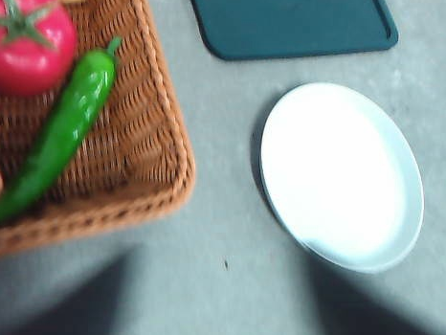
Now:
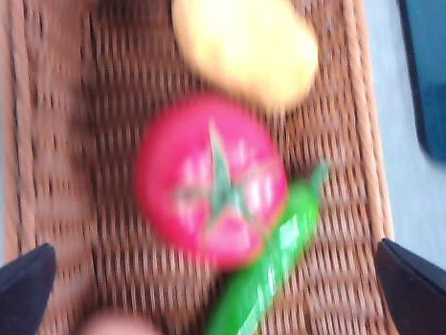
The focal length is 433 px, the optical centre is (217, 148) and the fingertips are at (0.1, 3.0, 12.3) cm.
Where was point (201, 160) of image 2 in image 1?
out of view
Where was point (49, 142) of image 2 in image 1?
out of view
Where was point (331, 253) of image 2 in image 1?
[129, 96]
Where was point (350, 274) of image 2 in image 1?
[143, 103]
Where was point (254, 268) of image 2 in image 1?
[64, 105]
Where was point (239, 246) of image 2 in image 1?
[38, 64]
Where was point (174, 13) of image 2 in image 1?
out of view
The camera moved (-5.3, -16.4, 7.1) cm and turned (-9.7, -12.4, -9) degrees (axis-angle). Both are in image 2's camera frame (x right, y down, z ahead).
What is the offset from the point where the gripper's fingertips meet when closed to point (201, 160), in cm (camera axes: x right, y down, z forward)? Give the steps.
In image 1: out of view, so can't triangulate
Depth ≈ 20.7 cm
Right of the camera = (x − centre x) × depth / focal length = (201 − 217) × 20.7 / 433 = -0.8 cm
Down from the camera = (y − centre y) × depth / focal length = (160 − 148) × 20.7 / 433 = 0.6 cm
From the fingertips = (right, down, depth) − fingertips = (-0.8, 0.6, 20.7) − (0.1, 3.0, 12.3) = (-0.9, -2.4, 8.4) cm
Between the fingers? no
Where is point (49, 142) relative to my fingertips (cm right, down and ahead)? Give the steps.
In image 1: out of view, so can't triangulate
Depth ≈ 22.6 cm
Right of the camera = (x − centre x) × depth / focal length = (49 − 217) × 22.6 / 433 = -8.8 cm
Down from the camera = (y − centre y) × depth / focal length = (142 − 148) × 22.6 / 433 = -0.3 cm
From the fingertips = (right, down, depth) − fingertips = (-8.8, -0.3, 22.6) − (0.1, 3.0, 12.3) = (-8.9, -3.3, 10.3) cm
Between the fingers? no
